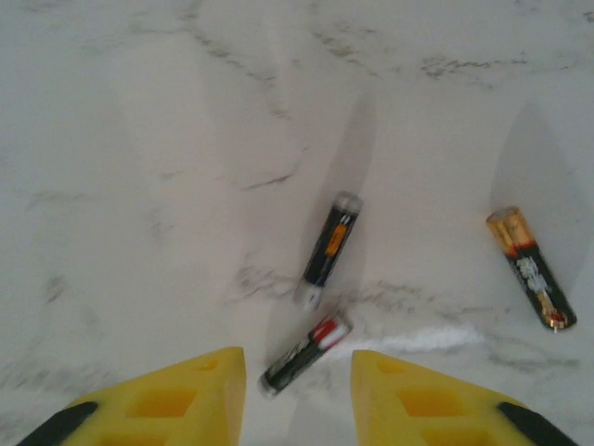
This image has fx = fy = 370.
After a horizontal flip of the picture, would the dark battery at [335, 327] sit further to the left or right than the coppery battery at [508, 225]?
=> Right
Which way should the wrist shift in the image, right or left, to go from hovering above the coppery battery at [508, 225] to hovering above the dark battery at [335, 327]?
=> Left
